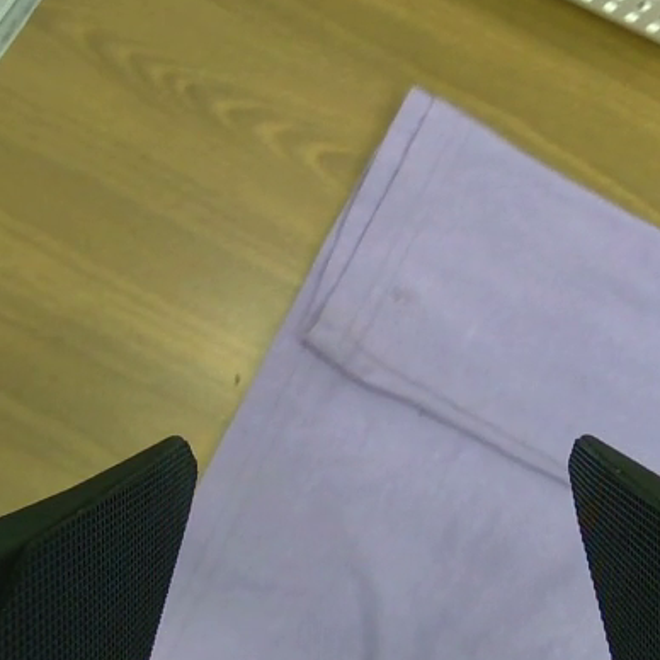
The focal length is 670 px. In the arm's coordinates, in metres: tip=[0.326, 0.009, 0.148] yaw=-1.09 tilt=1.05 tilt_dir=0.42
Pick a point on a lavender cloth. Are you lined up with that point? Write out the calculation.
Lavender cloth: at (380, 604)
Going straight down, the gripper lands at: (357, 460)
Gap right in the picture ≈ 0.010 m
Gap up in the picture ≈ -0.059 m
Picture right, in the arm's axes = (cos(yaw), sin(yaw)) = (cos(-1.09), sin(-1.09)) = (0.462, -0.887)
Picture up, in the arm's axes = (-sin(yaw), cos(yaw)) = (0.887, 0.462)
Move = gap right · picture right + gap up · picture up = 0.010 · (0.462, -0.887) + (-0.059) · (0.887, 0.462) = (-0.048, -0.036) m
Goal = tip + move = (0.326, 0.009) + (-0.048, -0.036) = (0.278, -0.027) m
Distance to move = √((-0.048)² + (-0.036)²) = 0.060 m
Lined up (within 0.02 m)? 0.060 ≥ 0.02, so no
